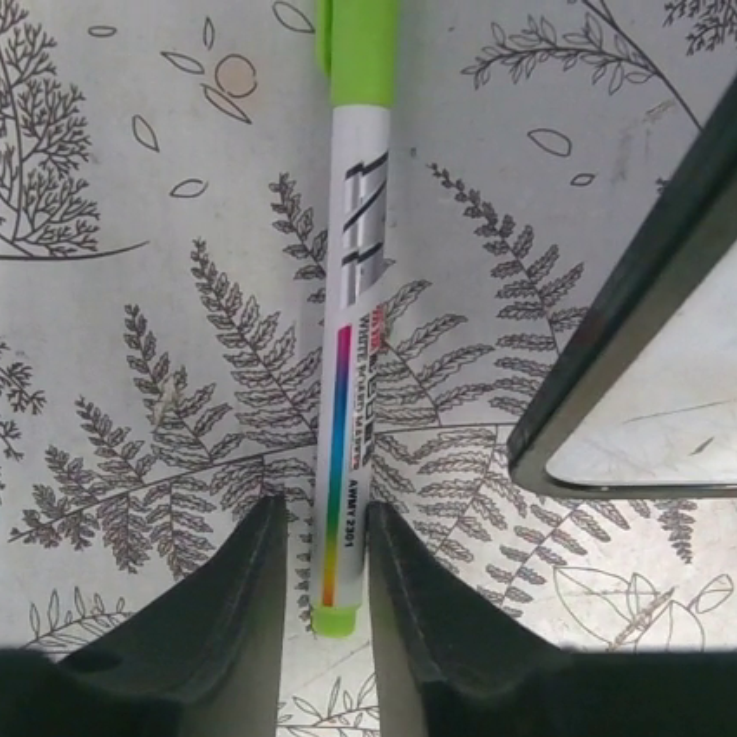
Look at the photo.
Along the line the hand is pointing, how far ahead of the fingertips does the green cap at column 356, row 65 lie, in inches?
around 1.6 in
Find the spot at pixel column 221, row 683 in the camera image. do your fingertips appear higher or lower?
higher
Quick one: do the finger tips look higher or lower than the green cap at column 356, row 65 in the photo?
lower
